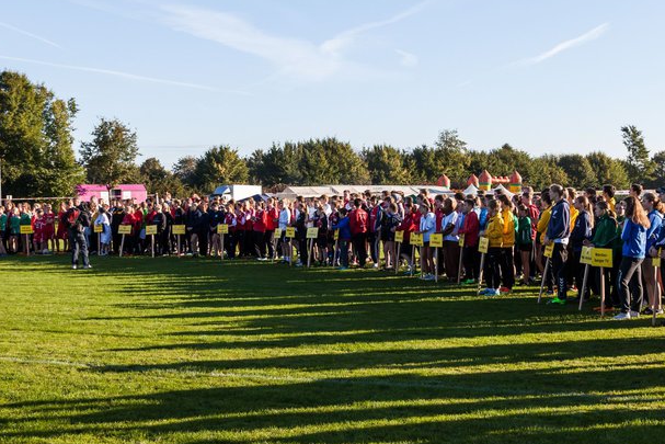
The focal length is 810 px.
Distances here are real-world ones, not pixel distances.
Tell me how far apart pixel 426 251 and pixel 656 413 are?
13022 mm

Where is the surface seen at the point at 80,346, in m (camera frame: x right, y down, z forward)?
(-3.14, 1.58, 10.60)

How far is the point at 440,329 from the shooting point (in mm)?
11744

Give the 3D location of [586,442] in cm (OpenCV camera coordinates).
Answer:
(198, 172, 612)

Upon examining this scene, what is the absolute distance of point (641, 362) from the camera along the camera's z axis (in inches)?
362

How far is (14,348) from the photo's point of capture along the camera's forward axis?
34.6 feet

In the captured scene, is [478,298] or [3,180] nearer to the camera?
[478,298]

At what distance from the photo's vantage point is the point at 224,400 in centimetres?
768

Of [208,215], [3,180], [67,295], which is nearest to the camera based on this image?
[67,295]

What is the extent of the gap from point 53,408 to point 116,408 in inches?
21.6

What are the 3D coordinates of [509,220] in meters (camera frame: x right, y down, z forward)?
(3.63, -0.02, 16.18)

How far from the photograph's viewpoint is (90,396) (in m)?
7.90

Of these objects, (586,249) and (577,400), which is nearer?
(577,400)

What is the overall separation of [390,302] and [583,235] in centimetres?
377

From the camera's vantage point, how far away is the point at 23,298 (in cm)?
1597

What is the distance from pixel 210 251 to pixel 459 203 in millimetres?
12903

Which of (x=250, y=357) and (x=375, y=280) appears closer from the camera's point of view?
(x=250, y=357)

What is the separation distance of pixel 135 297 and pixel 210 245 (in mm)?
13173

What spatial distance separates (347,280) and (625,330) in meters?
9.01

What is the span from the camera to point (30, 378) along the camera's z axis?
868 cm

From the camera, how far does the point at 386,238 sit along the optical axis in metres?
22.1

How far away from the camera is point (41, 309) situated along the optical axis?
46.9ft

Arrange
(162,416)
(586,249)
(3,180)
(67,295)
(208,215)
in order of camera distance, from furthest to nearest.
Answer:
(3,180) > (208,215) > (67,295) > (586,249) > (162,416)
